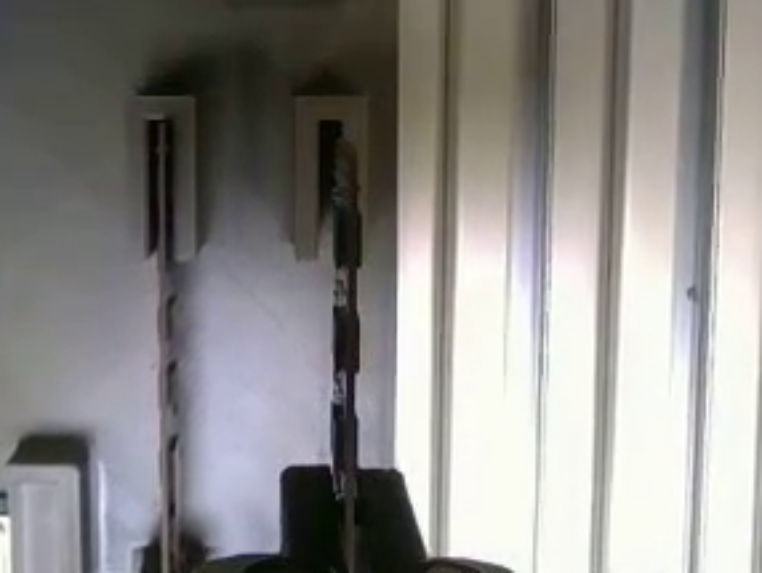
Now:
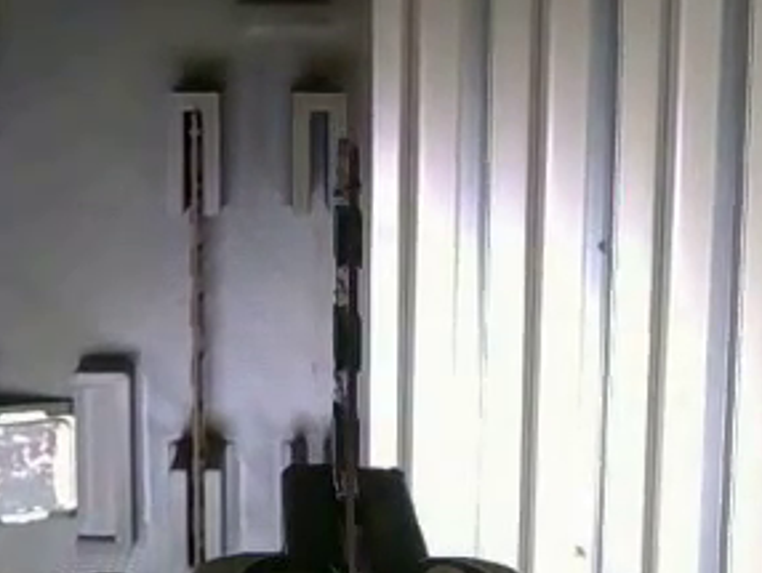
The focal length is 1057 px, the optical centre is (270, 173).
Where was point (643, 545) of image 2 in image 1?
out of view
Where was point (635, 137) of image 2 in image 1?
[740, 150]
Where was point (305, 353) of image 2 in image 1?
[308, 430]
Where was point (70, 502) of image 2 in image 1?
out of view
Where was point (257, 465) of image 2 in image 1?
out of view
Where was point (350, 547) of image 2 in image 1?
on the gripper
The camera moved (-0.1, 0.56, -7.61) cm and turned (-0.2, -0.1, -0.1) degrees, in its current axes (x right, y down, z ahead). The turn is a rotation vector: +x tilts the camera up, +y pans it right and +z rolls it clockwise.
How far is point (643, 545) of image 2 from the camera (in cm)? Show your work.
Match in image 1: out of view, so can't triangulate
Estimated depth ≈ 33.7 cm
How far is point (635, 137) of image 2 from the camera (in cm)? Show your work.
Match in image 1: (740, 150)
Lens distortion: small
With the camera's turn undone = (740, 150) rotated by (0.2, 0.1, 0.1) degrees = (742, 147)
Disparity in x = 742 - 635 = 107 px
Pixels from centre = 742 - 270 = 472 px
Depth = (focal length × move right - pixels from centre × move ahead) / disparity = (1057 × (-0.1) - 472 × (-7.61)) / 107 = (-105.7 - (-3591.92)) / 107 = 3486.22 / 107 = 32.6 cm
